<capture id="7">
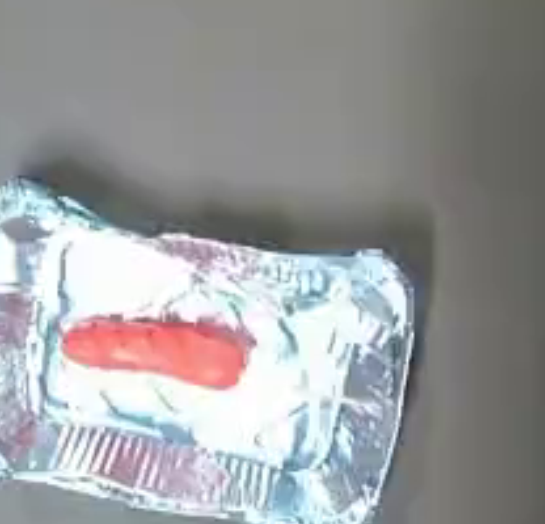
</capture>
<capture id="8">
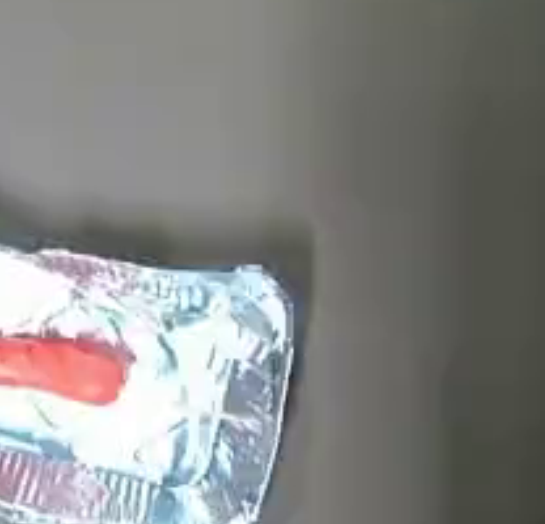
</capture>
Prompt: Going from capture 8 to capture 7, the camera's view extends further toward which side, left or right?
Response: left

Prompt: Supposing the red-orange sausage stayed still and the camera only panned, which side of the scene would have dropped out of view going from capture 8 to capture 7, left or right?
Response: right

